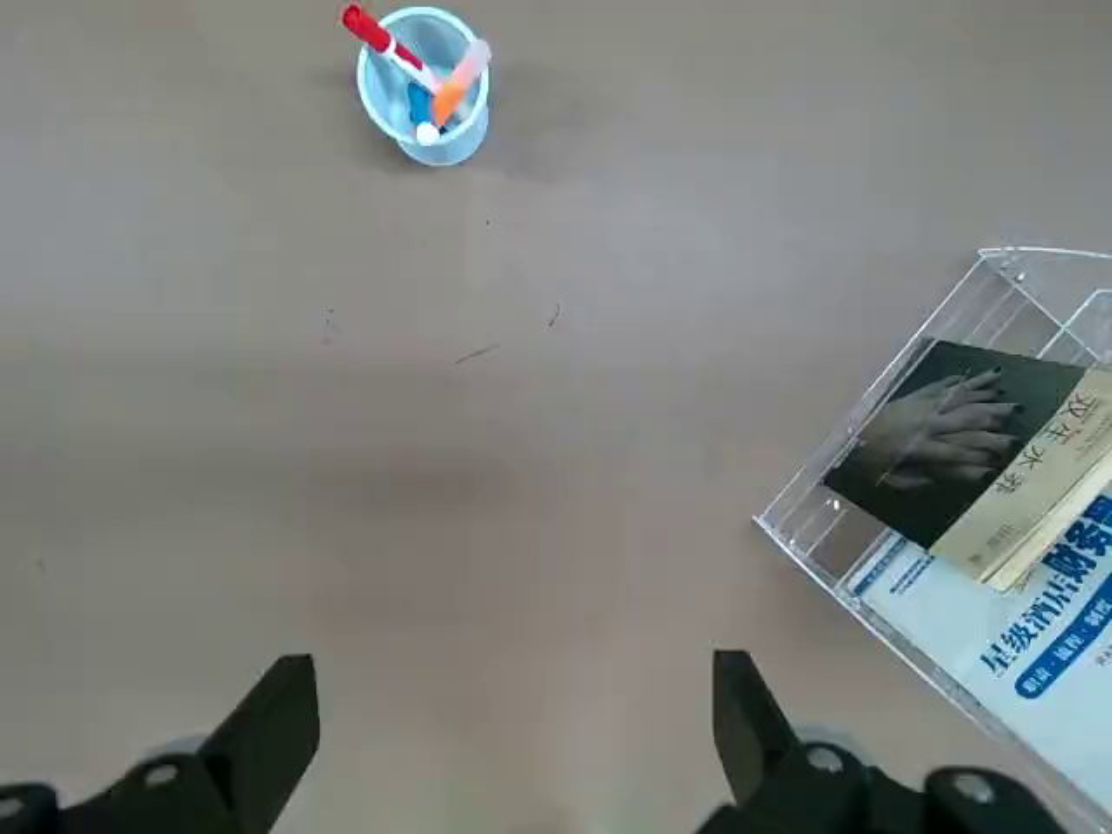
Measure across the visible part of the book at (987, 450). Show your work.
Physical span ≈ 16.4 cm
Edge pixels: (919, 545), (1053, 361)
Apparent span = √((1053 - 919)² + (545 - 361)²) = 228 px
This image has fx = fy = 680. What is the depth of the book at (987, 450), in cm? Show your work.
Depth = focal length · physical span / apparent span = 680 · 16.4 / 228 = 48.9 cm
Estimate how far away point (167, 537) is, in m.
0.611
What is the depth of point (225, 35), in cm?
54.1
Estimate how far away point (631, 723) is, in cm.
65.9
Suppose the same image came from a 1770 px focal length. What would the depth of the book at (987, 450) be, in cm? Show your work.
Depth = focal length · physical span / apparent span = 1770 · 16.4 / 228 = 127.3 cm
